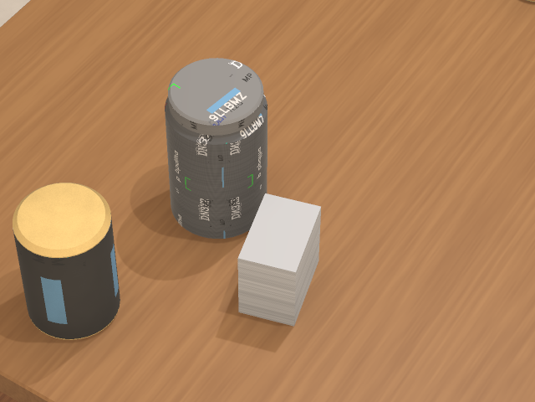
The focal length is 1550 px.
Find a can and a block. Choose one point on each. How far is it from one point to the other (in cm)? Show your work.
Can: pixel (67, 260), depth ≈ 114.6 cm
Block: pixel (278, 259), depth ≈ 119.2 cm
Offset in the image plane ≈ 15.6 cm
Depth offset = 119.2 - 114.6 = 4.6 cm
Straight-line distance = sqrt(offset in the image plane^2 + depth offset^2) = sqrt(15.6^2 + 4.6^2) = 16.3 cm
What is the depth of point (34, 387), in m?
1.194
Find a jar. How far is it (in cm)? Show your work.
Position in the image: (216, 146)
Opposite edges: (216, 58), (216, 238)
Size in pixels = 238 - 58 = 180 px
Real size ≈ 15.2 cm
Depth = focal length * real size / size in pixels = 1550 * 15.2 / 180 = 130.9 cm
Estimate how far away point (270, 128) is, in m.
1.378
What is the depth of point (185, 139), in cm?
120.7
